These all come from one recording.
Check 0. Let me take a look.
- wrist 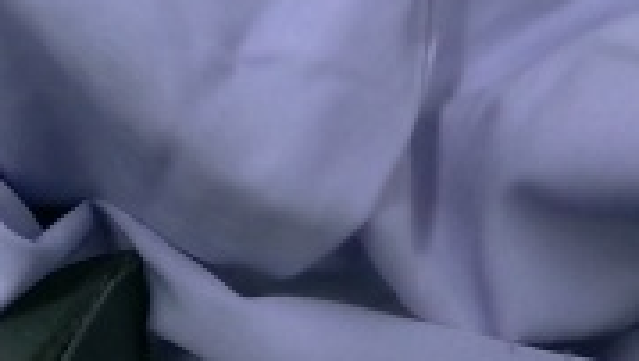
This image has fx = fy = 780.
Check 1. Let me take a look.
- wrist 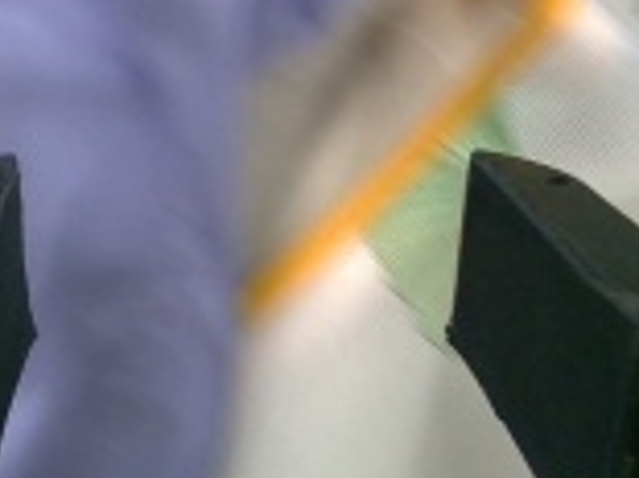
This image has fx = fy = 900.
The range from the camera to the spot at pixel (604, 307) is 7.9 centimeters.
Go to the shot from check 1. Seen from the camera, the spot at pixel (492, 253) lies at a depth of 10.1 centimeters.
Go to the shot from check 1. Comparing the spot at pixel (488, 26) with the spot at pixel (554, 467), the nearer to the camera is the spot at pixel (554, 467).
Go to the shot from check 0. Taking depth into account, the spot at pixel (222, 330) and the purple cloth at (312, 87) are 2.8 centimeters apart.
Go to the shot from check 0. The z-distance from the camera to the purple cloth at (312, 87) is 8.1 centimeters.
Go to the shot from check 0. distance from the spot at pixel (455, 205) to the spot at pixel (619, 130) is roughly 2.0 centimeters
